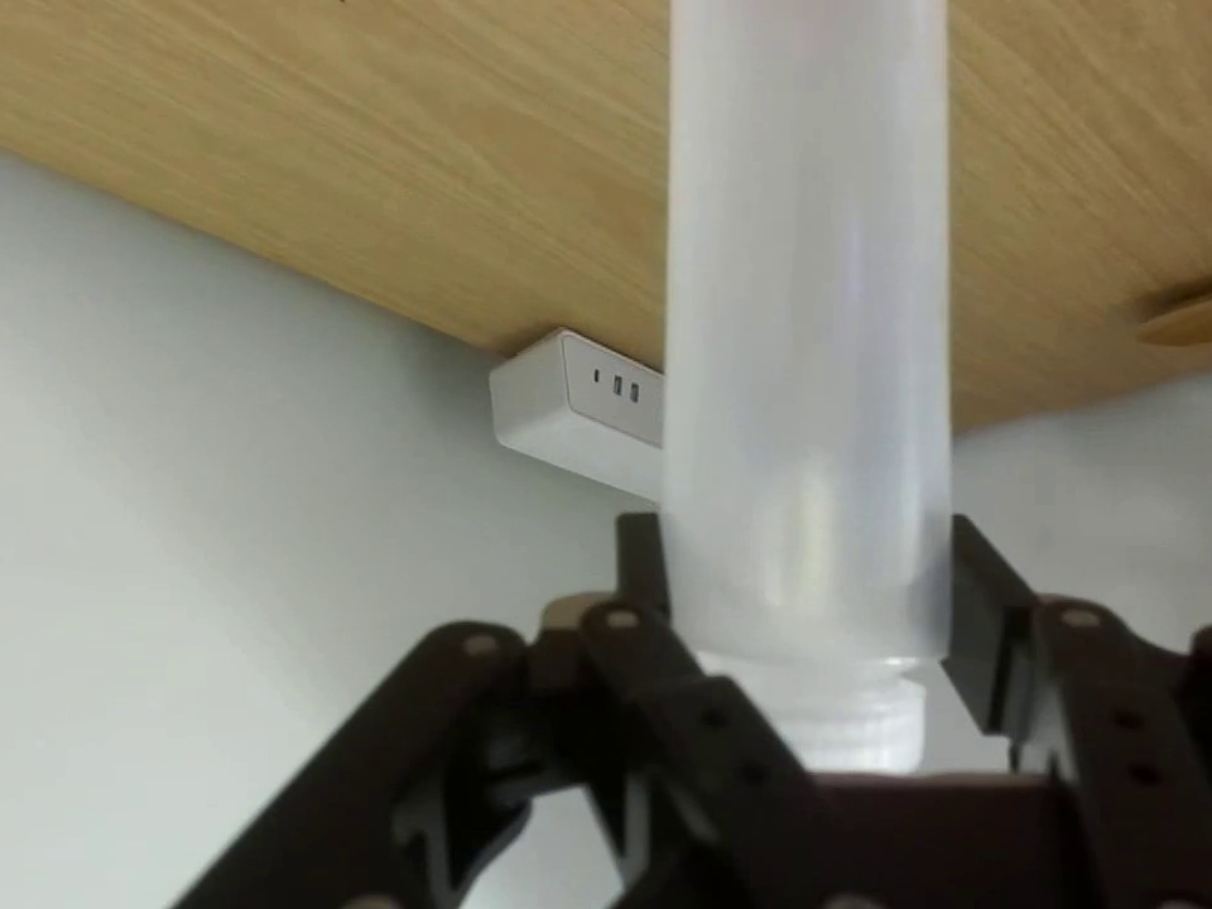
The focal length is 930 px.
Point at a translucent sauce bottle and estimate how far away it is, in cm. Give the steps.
Position in the image: (808, 380)
Endpoints: (667, 386), (947, 386)
Apparent span = 947 − 667 = 280 px
Actual span ≈ 4.5 cm
Distance = focal length × actual span / apparent span = 930 × 4.5 / 280 = 14.9 cm
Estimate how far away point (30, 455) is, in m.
0.455
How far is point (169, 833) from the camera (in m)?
0.475
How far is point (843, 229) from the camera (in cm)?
14.3
